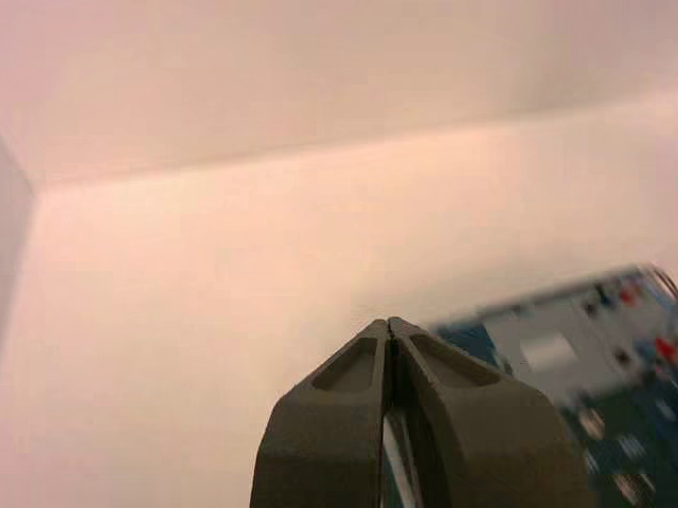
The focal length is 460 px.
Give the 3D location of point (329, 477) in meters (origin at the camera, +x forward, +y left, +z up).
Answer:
(0.069, 0.001, -0.034)

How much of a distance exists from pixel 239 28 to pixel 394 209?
1.000ft

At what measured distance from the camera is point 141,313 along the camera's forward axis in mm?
560

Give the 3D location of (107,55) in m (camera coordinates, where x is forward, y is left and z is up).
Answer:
(0.548, 0.271, 0.234)

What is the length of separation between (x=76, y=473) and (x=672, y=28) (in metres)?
0.981

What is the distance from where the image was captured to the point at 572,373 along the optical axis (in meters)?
0.422

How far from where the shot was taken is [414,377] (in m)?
0.103

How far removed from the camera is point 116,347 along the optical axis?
21.01 inches

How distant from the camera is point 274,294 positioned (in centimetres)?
57.4

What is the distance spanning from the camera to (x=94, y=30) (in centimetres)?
52.4

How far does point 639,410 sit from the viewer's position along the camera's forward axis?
39.8 cm

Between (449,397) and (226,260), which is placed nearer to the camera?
(449,397)

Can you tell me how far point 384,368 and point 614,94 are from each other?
0.859 metres

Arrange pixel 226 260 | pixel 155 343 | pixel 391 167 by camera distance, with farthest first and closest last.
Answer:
1. pixel 391 167
2. pixel 226 260
3. pixel 155 343

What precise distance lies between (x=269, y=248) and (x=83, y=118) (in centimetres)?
29.0

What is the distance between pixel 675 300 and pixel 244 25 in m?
0.577

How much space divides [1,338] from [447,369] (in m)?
0.601

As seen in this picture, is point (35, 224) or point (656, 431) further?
point (35, 224)

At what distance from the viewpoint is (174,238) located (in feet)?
2.058

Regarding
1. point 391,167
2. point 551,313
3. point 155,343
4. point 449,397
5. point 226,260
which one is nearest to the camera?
point 449,397

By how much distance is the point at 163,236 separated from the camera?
0.631m

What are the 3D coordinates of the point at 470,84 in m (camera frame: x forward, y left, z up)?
(0.685, -0.200, 0.257)

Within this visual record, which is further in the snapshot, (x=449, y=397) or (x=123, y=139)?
(x=123, y=139)
